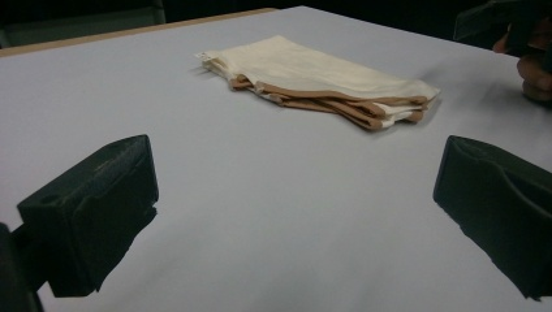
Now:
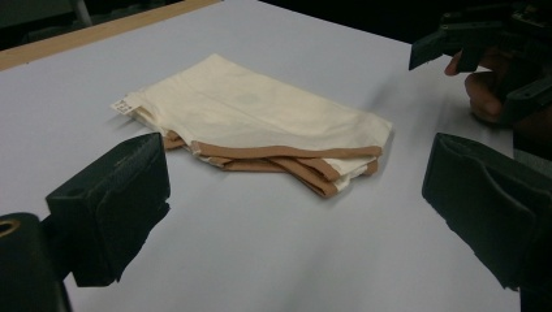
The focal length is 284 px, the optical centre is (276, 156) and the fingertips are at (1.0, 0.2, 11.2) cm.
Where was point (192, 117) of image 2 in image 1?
[257, 70]
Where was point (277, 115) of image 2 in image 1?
[331, 76]
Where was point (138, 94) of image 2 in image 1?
[215, 51]
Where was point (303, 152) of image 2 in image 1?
[353, 97]
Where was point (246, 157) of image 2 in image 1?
[302, 97]
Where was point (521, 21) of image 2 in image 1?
out of view
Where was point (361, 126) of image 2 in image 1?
[408, 86]
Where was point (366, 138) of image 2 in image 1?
[413, 92]
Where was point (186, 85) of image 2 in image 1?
[254, 52]
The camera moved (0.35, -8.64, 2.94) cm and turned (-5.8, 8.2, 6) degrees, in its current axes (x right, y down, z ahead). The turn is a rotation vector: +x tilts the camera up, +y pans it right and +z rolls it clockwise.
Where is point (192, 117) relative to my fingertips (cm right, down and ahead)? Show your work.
Match in image 1: (257, 70)
Lens distortion: small
With the camera's turn undone = (257, 70) rotated by (5.8, -8.2, -6) degrees = (203, 40)
Shift in y = 40 − 117 = -77 px
Pixels from centre = 40 − 156 = -116 px
Depth = (focal length × move down − pixels from centre × move ahead) ÷ shift = (284 × (-8.64) − (-116) × 2.94) ÷ (-77) = (-2453.76 − (-341.04)) ÷ (-77) = -2112.72 ÷ (-77) = 27.4 cm
Right of the camera = (x − centre x) × depth ÷ focal length = (192 − 276) × 27.4 ÷ 284 = -8.1 cm
Down from the camera = (y − centre y) × depth ÷ focal length = (117 − 156) × 27.4 ÷ 284 = -3.8 cm
Offset = (right, down, depth) − fingertips = (-8.1, -3.8, 27.4) − (1.0, 0.2, 11.2) = (-9.1, -4.0, 16.2) cm
If I closed now, would that point be between the fingertips? no
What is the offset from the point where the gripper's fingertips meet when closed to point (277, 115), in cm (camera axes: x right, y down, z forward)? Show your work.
Match in image 1: (331, 76)
Lens distortion: small
With the camera's turn undone = (331, 76) rotated by (5.8, -8.2, -6) degrees = (281, 42)
Shift in y = 42 − 115 = -73 px
Pixels from centre = 42 − 156 = -114 px
Depth = (focal length × move down − pixels from centre × move ahead) ÷ shift = (284 × (-8.64) − (-114) × 2.94) ÷ (-73) = (-2453.76 − (-335.16)) ÷ (-73) = -2118.6 ÷ (-73) = 29.0 cm
Right of the camera = (x − centre x) × depth ÷ focal length = (277 − 276) × 29.0 ÷ 284 = 0.1 cm
Down from the camera = (y − centre y) × depth ÷ focal length = (115 − 156) × 29.0 ÷ 284 = -4.2 cm
Offset = (right, down, depth) − fingertips = (0.1, -4.2, 29.0) − (1.0, 0.2, 11.2) = (-0.9, -4.4, 17.8) cm
If I closed now, would that point be between the fingertips? no
